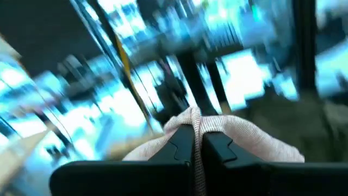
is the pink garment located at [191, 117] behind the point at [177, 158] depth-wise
Yes
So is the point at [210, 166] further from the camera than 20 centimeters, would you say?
No
